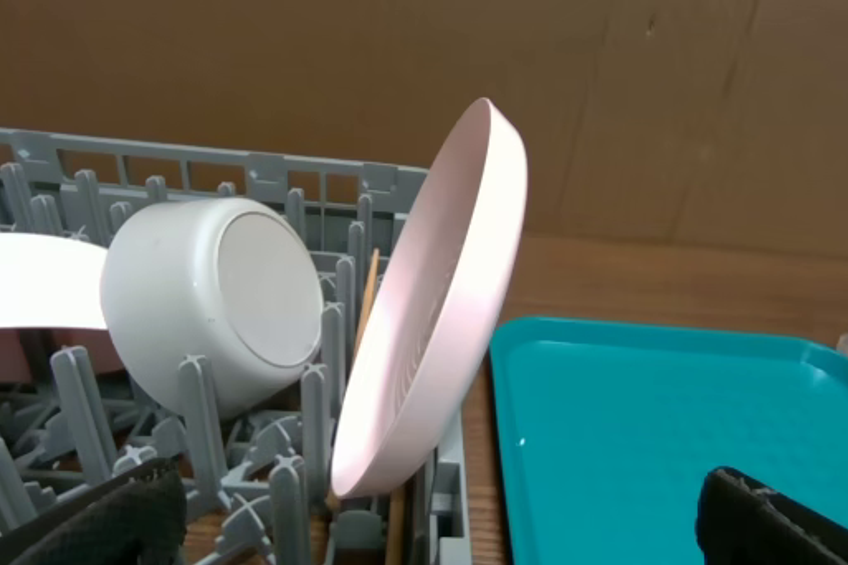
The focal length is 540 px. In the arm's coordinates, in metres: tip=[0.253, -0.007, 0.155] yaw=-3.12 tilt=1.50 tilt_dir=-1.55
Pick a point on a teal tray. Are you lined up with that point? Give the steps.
Teal tray: at (635, 405)
Where the gripper would land if lowered straight down: below the image
Error right in the image ~ 0.152 m
Error up in the image ~ 0.222 m
Image right, in the arm's axes = (cos(yaw), sin(yaw)) = (cos(-3.12), sin(-3.12)) = (-1.000, -0.022)
Image up, in the arm's axes = (-sin(yaw), cos(yaw)) = (0.022, -1.000)
Move = error right * image right + error up * image up = 0.152 * (-1.000, -0.022) + 0.222 * (0.022, -1.000) = (-0.147, -0.225) m
New position = tip + move = (0.253, -0.007) + (-0.147, -0.225) = (0.106, -0.232) m
Length of the move = sqrt((-0.147)**2 + (-0.225)**2) = 0.269 m
Lined up (within 0.02 m)? 0.269 >= 0.02, so no
